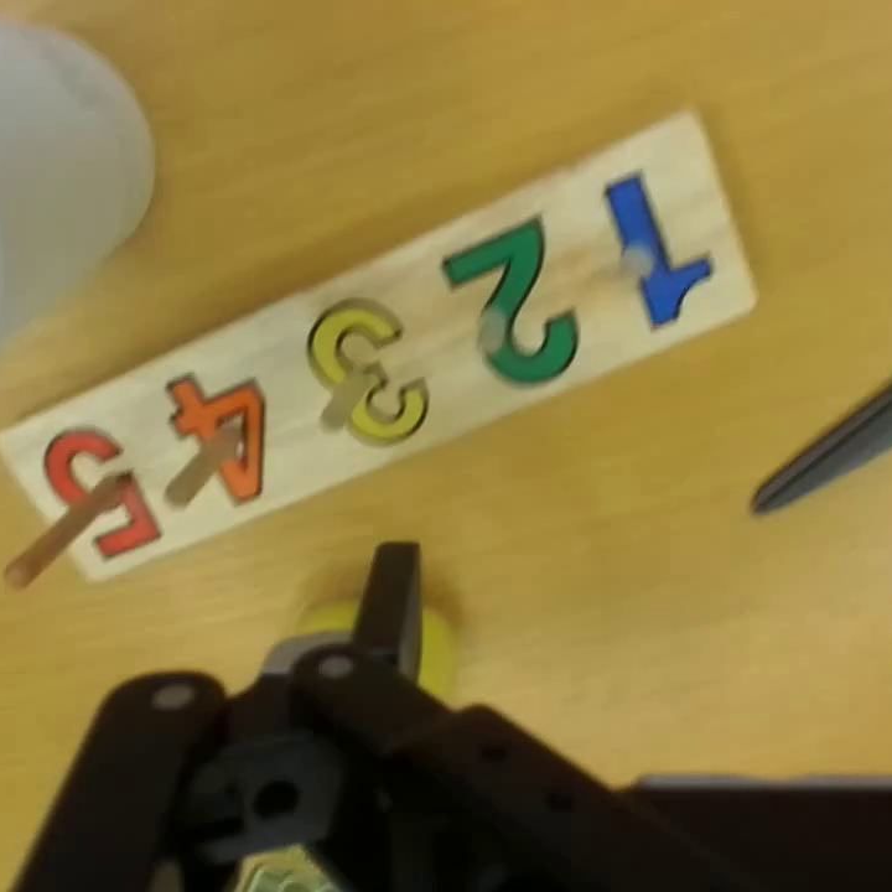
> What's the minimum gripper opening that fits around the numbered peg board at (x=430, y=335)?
Approximately 5.4 cm.
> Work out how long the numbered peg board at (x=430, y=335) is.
Approximately 21.8 cm.
